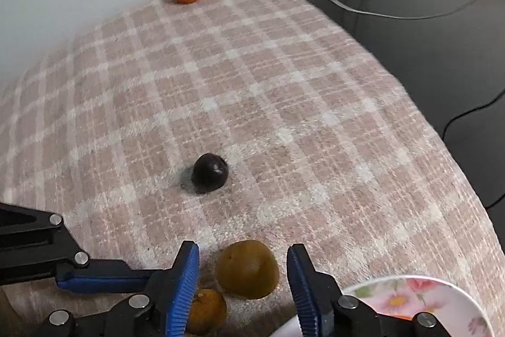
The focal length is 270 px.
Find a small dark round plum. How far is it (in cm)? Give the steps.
Location: (211, 173)
Edge pixels: (205, 153), (212, 191)
Span in the image = √((212 - 205)² + (191 - 153)²) = 39 px
Actual span ≈ 2.3 cm
Distance from the camera = focal length × actual span / span in the image = 270 × 2.3 / 39 = 15.9 cm
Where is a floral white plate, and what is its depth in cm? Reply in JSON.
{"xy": [454, 291], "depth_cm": 10.7}
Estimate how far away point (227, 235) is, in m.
0.16
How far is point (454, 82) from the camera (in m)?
0.25
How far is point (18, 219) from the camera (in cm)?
11.0
